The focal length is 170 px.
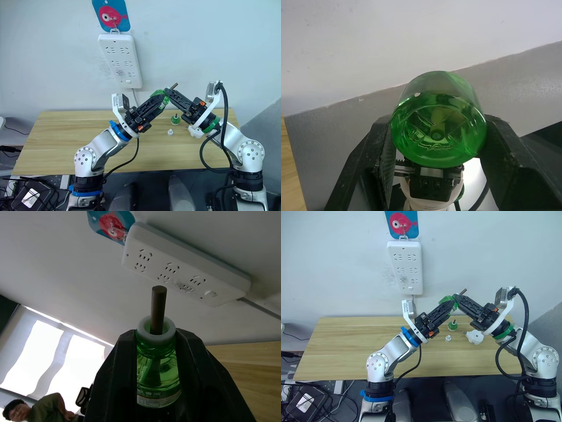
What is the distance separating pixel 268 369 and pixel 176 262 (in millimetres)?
307

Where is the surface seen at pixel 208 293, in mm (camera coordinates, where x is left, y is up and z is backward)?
(-99, 33, -251)

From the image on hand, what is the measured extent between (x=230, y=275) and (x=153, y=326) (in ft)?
0.58

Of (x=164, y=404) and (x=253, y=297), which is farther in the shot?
(x=253, y=297)

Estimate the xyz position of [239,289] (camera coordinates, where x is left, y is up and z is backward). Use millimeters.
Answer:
(-128, 33, -220)

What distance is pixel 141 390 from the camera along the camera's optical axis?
0.310ft

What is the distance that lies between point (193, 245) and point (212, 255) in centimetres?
3.0

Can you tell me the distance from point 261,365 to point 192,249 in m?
0.31

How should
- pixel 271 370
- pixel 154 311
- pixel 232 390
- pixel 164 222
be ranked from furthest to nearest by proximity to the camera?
1. pixel 271 370
2. pixel 164 222
3. pixel 154 311
4. pixel 232 390

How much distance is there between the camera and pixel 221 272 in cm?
21.4

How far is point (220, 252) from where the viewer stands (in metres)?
0.21

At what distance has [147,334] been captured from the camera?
88mm

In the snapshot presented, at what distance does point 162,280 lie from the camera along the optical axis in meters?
0.26

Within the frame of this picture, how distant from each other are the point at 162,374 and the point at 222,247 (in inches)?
7.09

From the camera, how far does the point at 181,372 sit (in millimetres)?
79

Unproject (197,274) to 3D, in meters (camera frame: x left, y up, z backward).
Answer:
(-0.073, 0.053, -0.219)

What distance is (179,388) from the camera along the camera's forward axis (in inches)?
3.77

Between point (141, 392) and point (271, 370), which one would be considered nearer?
point (141, 392)

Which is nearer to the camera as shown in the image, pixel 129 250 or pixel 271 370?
pixel 129 250

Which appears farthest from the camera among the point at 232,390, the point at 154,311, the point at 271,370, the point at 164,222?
the point at 271,370

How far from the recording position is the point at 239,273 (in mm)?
219

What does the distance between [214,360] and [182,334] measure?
0.79 inches

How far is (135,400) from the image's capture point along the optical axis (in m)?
0.06
